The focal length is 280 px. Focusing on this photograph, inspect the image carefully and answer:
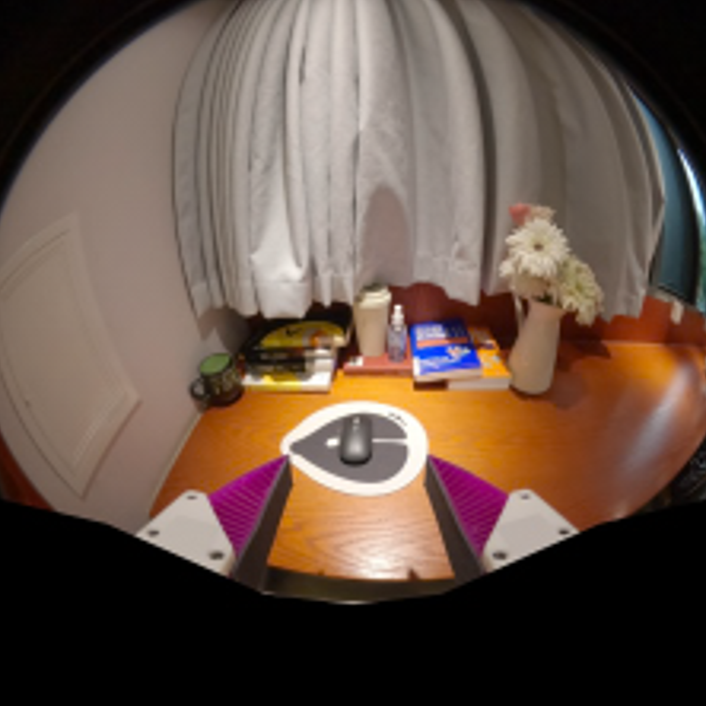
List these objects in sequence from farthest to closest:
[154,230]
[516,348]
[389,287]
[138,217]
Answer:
[389,287], [516,348], [154,230], [138,217]

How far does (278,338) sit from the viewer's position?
0.65m

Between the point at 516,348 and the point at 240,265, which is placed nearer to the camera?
the point at 240,265

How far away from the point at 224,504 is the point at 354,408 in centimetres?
47.0

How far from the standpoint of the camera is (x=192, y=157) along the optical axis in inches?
15.60

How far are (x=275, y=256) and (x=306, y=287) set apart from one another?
0.08 metres

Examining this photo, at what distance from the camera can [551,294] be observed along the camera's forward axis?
379mm

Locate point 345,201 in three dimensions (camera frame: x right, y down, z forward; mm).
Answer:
(-14, -263, 435)

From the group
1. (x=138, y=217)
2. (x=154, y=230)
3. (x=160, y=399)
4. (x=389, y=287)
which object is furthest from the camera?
(x=389, y=287)

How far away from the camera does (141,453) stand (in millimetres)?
373

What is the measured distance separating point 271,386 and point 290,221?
1.191ft

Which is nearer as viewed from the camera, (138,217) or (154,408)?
(138,217)

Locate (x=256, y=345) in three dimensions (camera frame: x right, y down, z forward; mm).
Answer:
(-243, -20, 670)

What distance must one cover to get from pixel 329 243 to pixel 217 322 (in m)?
0.36

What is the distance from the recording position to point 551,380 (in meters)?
0.53

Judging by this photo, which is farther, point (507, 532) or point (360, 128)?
point (360, 128)

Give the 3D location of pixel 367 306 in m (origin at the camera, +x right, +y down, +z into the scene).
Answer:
(0.030, -0.097, 0.578)

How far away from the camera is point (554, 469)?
1.208ft

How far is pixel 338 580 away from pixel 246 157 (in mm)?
695

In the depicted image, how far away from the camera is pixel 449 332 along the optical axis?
668 millimetres

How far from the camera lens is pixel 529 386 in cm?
52.3

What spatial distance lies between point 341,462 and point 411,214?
0.50 m

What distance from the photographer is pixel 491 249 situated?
1.663 ft
